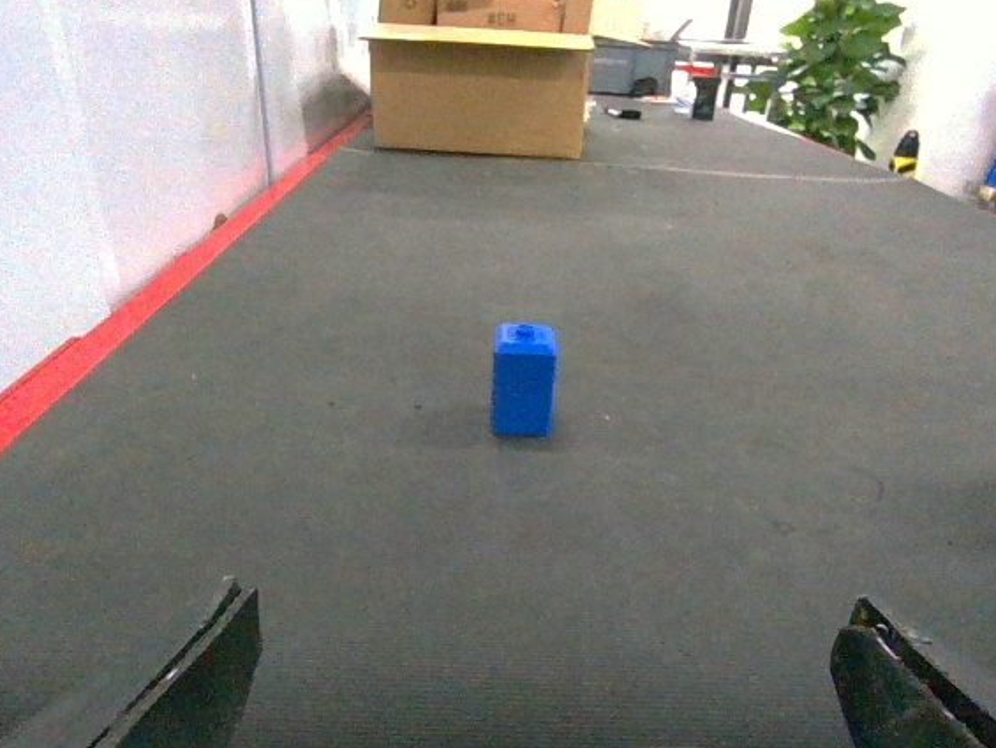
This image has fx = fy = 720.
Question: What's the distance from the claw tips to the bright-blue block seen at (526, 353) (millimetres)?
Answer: ~424 mm

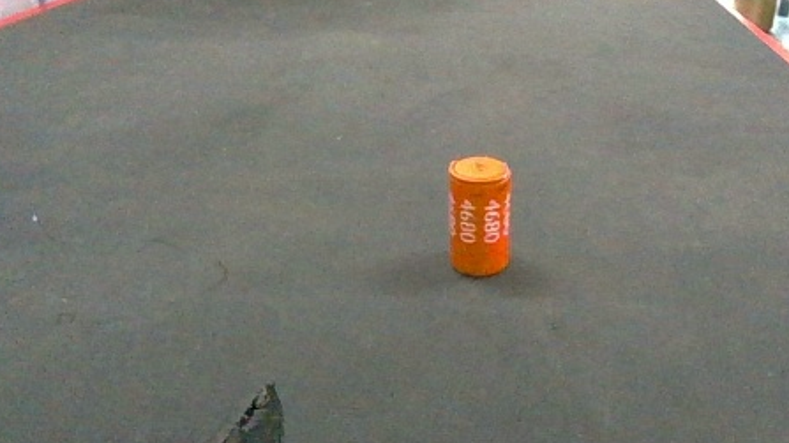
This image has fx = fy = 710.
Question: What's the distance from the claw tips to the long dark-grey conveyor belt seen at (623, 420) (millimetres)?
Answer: ~324 mm

